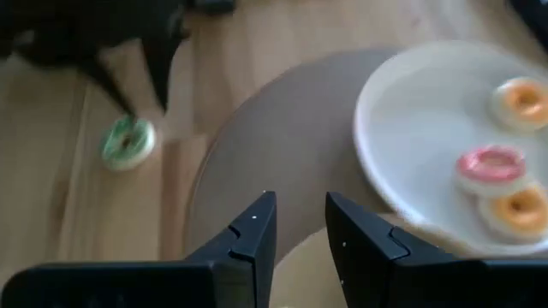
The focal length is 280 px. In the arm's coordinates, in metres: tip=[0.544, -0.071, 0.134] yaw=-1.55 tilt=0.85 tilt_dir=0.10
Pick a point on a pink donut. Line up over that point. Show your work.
Pink donut: pixel (492, 163)
Spot straight below the gripper: (306, 245)
Gap right in the image ≈ 0.141 m
Gap up in the image ≈ 0.057 m
Image right, in the arm's axes = (cos(yaw), sin(yaw)) = (cos(-1.55), sin(-1.55)) = (0.021, -1.000)
Image up, in the arm's axes = (-sin(yaw), cos(yaw)) = (1.000, 0.021)
Move = gap right · image right + gap up · image up = 0.141 · (0.021, -1.000) + 0.057 · (1.000, 0.021) = (0.060, -0.140) m
New position = tip + move = (0.544, -0.071) + (0.060, -0.140) = (0.604, -0.211) m
Distance to move = √(0.060² + (-0.140)²) = 0.152 m
Lined up before the move (within 0.02 m)? 0.152 ≥ 0.02, so no
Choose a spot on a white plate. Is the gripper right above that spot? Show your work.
White plate: pixel (411, 128)
Spot straight below the gripper: (306, 245)
Gap right in the image ≈ 0.100 m
Gap up in the image ≈ 0.107 m
Image right, in the arm's axes = (cos(yaw), sin(yaw)) = (cos(-1.55), sin(-1.55)) = (0.021, -1.000)
Image up, in the arm's axes = (-sin(yaw), cos(yaw)) = (1.000, 0.021)
Move = gap right · image right + gap up · image up = 0.100 · (0.021, -1.000) + 0.107 · (1.000, 0.021) = (0.109, -0.098) m
New position = tip + move = (0.544, -0.071) + (0.109, -0.098) = (0.653, -0.169) m
Distance to move = √(0.109² + (-0.098)²) = 0.147 m
Lined up (within 0.02 m)? 0.147 ≥ 0.02, so no
